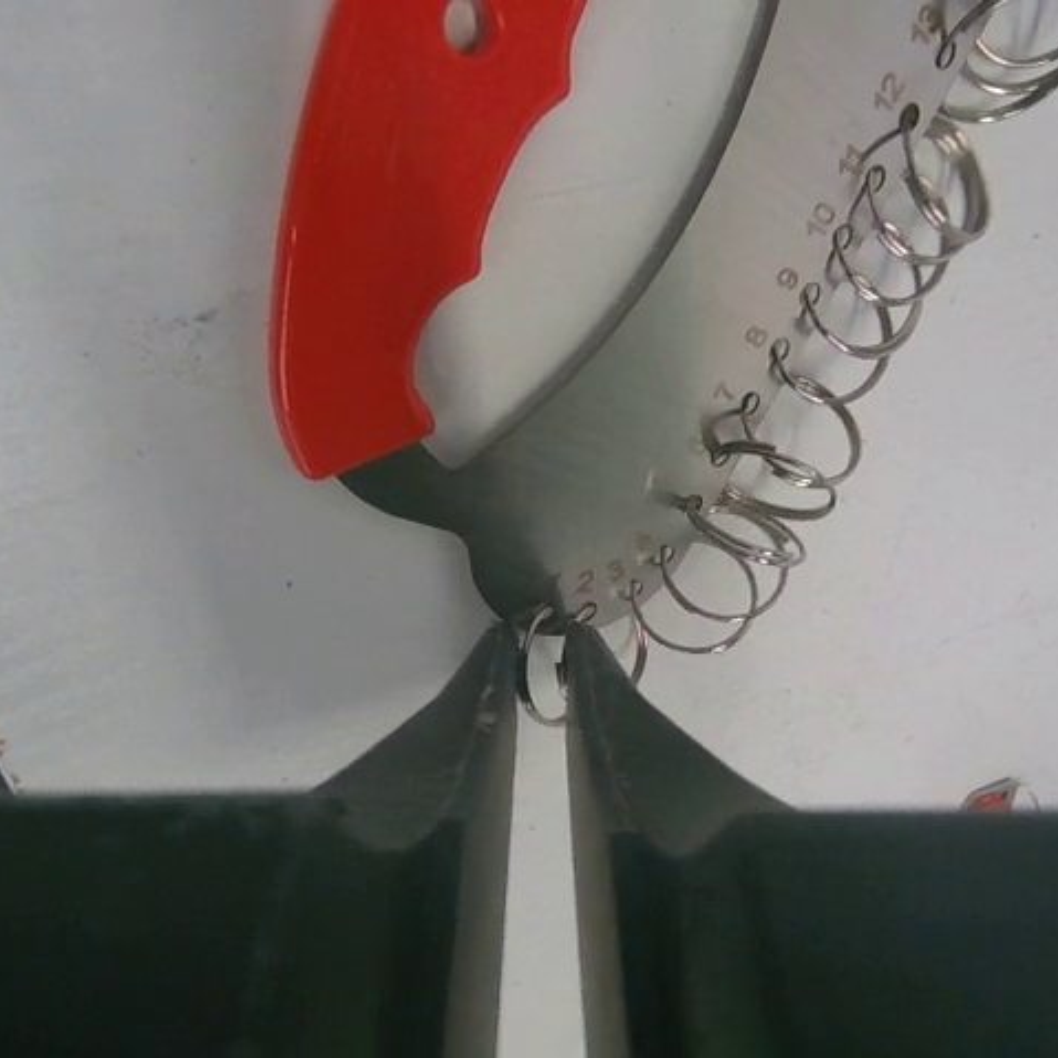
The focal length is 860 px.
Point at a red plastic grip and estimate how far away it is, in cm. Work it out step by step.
Location: (414, 131)
Edge pixels: (343, 471), (450, 44)
Apparent size = sqrt((450 - 343)^2 + (471 - 44)^2) = 440 px
Real size ≈ 5.5 cm
Distance from the camera = focal length * real size / apparent size = 860 * 5.5 / 440 = 10.8 cm
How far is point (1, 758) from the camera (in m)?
0.12
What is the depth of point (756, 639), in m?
0.19
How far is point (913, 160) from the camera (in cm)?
14.0
